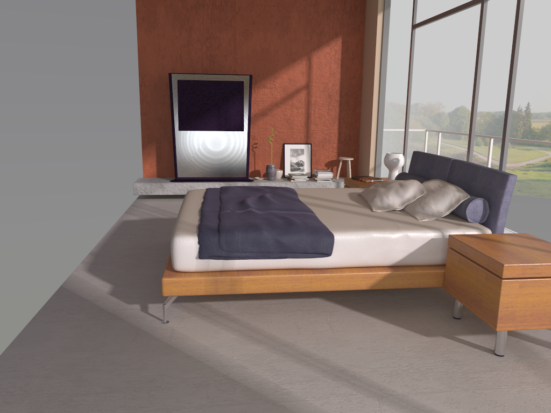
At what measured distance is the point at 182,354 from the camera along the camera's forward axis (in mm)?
2696

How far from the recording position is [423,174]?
4.63 m

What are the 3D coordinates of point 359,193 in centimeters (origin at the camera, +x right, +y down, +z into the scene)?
(79, -12, 449)

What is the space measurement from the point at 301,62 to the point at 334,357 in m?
5.71

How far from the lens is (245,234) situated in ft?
10.1

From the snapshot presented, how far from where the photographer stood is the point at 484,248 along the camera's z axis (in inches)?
112

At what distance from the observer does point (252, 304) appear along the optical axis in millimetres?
3394

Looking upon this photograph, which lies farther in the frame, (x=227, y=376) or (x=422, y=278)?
(x=422, y=278)

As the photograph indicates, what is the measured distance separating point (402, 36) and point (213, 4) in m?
18.4

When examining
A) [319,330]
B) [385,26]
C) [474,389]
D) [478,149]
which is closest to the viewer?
[474,389]

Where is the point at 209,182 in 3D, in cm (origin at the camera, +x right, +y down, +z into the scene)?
(-98, -36, 713)

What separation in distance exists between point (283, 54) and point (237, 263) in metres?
5.10

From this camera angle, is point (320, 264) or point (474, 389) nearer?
point (474, 389)

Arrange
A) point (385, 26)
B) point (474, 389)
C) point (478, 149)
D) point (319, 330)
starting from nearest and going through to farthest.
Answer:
1. point (474, 389)
2. point (319, 330)
3. point (385, 26)
4. point (478, 149)

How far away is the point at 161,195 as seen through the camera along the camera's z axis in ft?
24.7

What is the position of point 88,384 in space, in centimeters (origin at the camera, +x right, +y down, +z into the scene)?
(-94, 89, 239)

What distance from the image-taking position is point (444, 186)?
377cm

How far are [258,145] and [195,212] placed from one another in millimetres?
4087

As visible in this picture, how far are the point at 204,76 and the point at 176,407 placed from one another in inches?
219

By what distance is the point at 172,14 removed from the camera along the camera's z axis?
280 inches

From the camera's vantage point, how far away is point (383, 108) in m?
7.16

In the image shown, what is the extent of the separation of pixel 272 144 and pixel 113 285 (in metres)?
4.11

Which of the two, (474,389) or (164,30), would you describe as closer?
(474,389)
